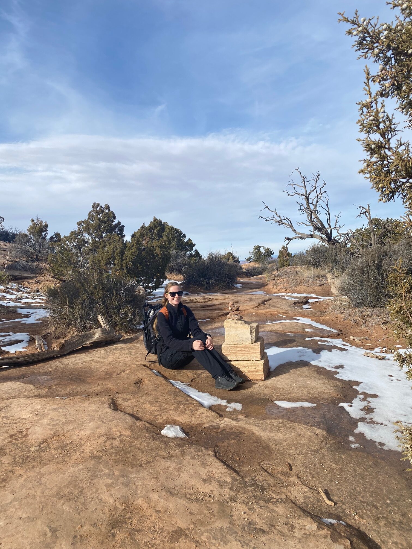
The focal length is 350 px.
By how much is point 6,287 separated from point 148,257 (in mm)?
6624

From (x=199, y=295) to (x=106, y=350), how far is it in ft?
34.5

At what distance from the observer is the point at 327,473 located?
103 inches

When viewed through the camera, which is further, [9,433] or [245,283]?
[245,283]

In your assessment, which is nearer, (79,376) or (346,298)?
(79,376)

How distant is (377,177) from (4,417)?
3782mm

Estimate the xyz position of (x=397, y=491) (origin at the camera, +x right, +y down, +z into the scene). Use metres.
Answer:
(1.32, 1.49, 2.42)

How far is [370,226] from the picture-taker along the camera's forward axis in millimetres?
15686

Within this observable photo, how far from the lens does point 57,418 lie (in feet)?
10.7

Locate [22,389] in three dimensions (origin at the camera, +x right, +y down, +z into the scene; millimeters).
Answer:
(-2153, 1351, 4134)

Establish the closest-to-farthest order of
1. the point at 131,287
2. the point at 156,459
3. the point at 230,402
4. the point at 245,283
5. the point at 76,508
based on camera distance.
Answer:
the point at 76,508 < the point at 156,459 < the point at 230,402 < the point at 131,287 < the point at 245,283

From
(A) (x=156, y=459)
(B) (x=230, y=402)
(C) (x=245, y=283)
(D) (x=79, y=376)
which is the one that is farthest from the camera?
(C) (x=245, y=283)

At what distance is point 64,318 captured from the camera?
27.5 ft

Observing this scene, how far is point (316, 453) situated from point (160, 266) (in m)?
13.5

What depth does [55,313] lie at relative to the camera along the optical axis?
848 cm

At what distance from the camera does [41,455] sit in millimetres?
2642

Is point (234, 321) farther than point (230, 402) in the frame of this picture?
Yes

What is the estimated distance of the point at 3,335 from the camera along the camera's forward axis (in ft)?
25.6

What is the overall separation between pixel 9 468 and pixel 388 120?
11.7ft

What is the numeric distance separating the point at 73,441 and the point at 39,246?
25.9 m

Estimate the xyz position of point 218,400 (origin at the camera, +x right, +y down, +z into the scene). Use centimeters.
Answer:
(14, 144, 402)

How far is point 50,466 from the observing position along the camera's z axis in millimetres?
2489

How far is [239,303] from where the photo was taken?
38.7 feet
